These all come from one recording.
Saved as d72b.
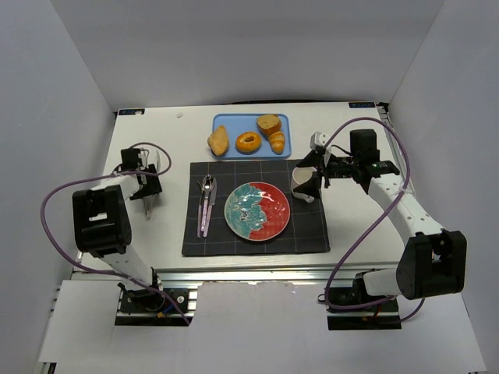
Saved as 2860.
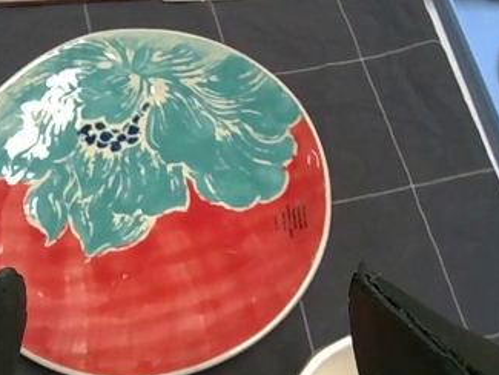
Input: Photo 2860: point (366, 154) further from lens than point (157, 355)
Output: yep
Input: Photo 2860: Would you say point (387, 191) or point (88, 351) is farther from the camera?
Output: point (387, 191)
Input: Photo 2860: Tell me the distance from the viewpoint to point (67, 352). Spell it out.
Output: twelve inches
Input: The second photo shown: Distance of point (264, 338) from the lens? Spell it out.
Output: thirteen inches
